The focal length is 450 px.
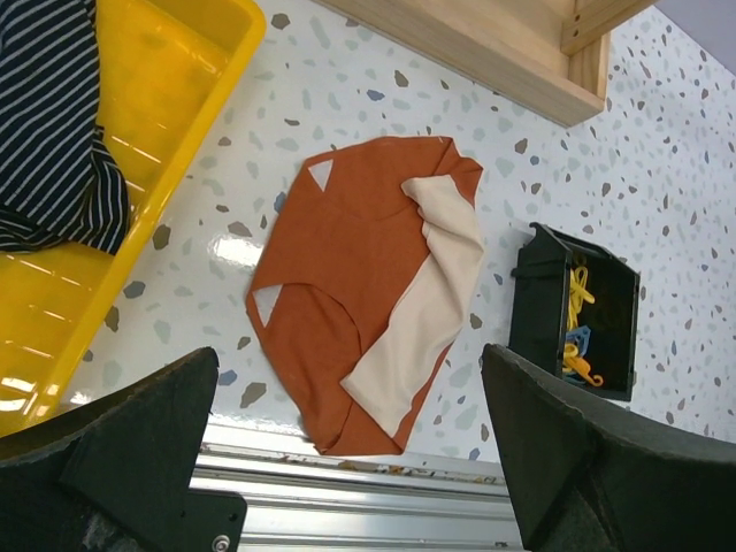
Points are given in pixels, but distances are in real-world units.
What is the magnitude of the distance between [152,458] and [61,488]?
31 millimetres

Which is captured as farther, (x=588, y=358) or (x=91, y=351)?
(x=588, y=358)

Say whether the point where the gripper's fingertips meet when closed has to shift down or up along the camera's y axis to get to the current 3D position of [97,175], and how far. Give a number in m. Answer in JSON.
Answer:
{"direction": "up", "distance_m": 0.096}

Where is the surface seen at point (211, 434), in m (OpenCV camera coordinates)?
(-0.133, 0.125, 0.359)

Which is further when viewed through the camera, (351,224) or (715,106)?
(715,106)

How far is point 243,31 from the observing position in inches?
13.70

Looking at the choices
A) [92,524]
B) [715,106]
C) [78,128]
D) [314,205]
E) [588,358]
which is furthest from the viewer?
[715,106]

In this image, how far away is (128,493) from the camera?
0.303ft

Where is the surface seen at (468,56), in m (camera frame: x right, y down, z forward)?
(0.099, -0.237, 0.474)

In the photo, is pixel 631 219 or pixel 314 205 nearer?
pixel 314 205

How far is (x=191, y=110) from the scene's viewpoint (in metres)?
0.37

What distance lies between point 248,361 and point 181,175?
16.0cm

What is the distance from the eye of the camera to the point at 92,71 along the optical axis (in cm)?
30.5

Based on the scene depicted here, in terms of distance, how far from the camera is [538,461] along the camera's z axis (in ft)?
0.33

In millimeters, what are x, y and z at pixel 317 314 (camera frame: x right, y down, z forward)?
(-52, 31, 405)

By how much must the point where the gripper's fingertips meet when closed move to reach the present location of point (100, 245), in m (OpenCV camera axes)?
(-0.184, -0.048, 0.163)

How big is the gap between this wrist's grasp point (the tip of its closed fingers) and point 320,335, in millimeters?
261

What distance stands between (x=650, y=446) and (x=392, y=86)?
0.45 meters

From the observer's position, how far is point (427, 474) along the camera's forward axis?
0.45 meters

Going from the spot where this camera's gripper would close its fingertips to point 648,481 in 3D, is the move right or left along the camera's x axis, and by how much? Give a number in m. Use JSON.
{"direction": "right", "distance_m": 0.046}

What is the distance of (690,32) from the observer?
72.6cm

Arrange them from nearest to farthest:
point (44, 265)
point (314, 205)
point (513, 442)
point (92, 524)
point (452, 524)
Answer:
point (92, 524) < point (513, 442) < point (44, 265) < point (314, 205) < point (452, 524)

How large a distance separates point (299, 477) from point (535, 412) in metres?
0.34

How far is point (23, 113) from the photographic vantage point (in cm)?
27.2

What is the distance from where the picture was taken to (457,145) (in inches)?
19.46

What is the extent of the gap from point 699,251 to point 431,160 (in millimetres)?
512

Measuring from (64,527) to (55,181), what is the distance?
0.903 feet
